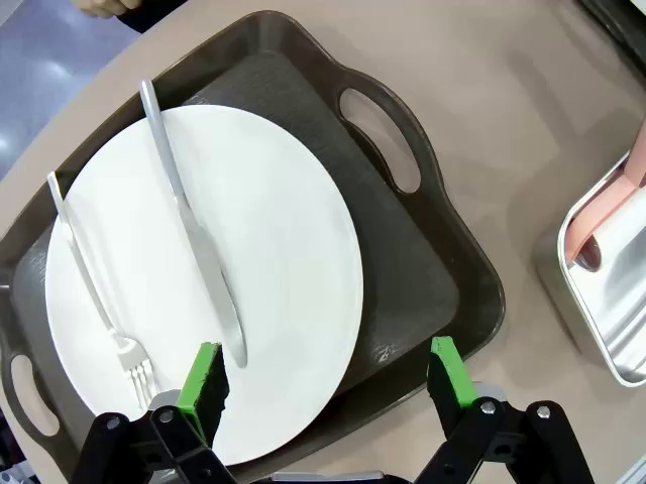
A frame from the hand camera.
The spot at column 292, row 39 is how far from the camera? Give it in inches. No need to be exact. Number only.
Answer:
10
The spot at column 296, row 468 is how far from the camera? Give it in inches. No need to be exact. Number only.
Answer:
9
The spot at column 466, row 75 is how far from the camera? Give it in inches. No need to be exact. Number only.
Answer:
10
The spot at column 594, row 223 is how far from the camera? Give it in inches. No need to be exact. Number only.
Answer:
7
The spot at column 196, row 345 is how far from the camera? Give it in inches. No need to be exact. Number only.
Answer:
10
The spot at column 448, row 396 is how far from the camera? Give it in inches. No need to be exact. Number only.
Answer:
4
